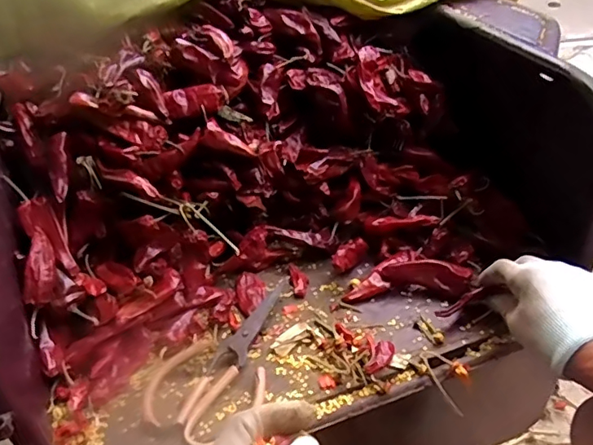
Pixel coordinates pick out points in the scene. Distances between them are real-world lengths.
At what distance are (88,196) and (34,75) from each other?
15.7 cm

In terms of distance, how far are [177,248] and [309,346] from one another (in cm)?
17.5

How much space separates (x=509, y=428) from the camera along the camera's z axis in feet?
2.688

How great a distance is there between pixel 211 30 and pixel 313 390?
1.315 ft

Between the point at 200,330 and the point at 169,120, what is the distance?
8.65 inches

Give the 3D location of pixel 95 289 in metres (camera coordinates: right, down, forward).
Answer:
(-0.198, 0.066, 0.523)

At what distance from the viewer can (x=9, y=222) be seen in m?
0.516

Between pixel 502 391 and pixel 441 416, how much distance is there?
105mm

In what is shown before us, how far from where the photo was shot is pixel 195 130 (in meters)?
0.552

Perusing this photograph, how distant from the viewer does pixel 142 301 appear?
1.750 feet

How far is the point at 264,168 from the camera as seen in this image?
23.98 inches

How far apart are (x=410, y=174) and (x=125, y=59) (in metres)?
0.343

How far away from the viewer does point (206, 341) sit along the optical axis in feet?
1.726

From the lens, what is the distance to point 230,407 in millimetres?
475

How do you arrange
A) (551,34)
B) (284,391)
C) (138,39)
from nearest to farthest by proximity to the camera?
(284,391) < (551,34) < (138,39)

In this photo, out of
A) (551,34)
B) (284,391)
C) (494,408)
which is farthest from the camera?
(494,408)

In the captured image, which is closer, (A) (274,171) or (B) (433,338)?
(B) (433,338)

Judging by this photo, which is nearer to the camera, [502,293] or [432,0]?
[502,293]

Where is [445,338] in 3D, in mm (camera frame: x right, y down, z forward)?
(146, 114, 508)

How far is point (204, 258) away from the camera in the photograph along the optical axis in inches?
21.77

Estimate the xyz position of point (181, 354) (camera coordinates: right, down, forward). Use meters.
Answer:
(-0.113, 0.130, 0.517)

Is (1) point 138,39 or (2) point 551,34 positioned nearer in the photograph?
(2) point 551,34

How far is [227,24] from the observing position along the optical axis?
61.9 centimetres
